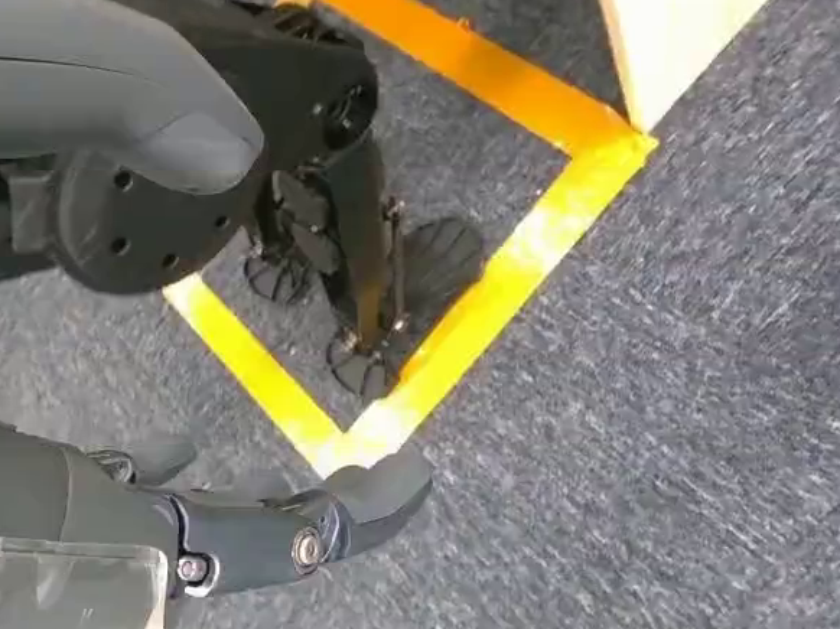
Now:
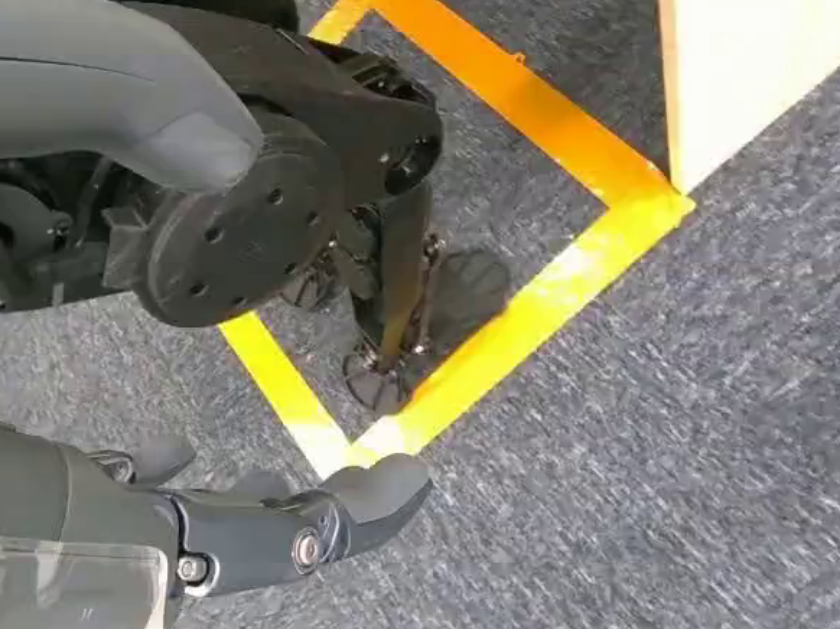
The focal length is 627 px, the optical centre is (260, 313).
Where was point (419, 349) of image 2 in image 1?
[399, 326]
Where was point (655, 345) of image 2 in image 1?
[638, 289]
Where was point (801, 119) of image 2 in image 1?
[752, 41]
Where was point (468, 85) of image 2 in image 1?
[418, 58]
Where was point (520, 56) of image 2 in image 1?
[465, 22]
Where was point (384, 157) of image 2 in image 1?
[317, 108]
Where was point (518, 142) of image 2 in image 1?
[474, 106]
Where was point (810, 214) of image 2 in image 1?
[774, 134]
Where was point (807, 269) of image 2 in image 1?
[780, 189]
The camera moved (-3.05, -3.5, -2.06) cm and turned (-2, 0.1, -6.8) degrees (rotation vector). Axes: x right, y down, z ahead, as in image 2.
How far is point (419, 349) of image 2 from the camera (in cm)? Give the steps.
Same point in image 1: (399, 326)
Lens distortion: small
Corrected for the turn = (399, 326) rotated by (2, -0.1, 6.8) degrees = (397, 320)
Disparity in y = 320 − 349 = -29 px
Pixels from centre = 320 − 313 = 7 px
Depth = (focal length × move down − pixels from centre × move ahead) / disparity = (627 × (-3.5) − 7 × (-2.06)) / (-29) = (-2194.5 − (-14.42)) / (-29) = -2180.08 / (-29) = 75.2 cm
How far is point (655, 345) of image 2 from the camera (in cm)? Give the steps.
Same point in image 1: (638, 289)
Lens distortion: small
Corrected for the turn = (638, 289) rotated by (2, -0.1, 6.8) degrees = (638, 312)
Disparity in y = 312 − 345 = -33 px
Pixels from centre = 312 − 313 = -1 px
Depth = (focal length × move down − pixels from centre × move ahead) / disparity = (627 × (-3.5) − (-1) × (-2.06)) / (-33) = (-2194.5 − 2.06) / (-33) = -2196.56 / (-33) = 66.6 cm
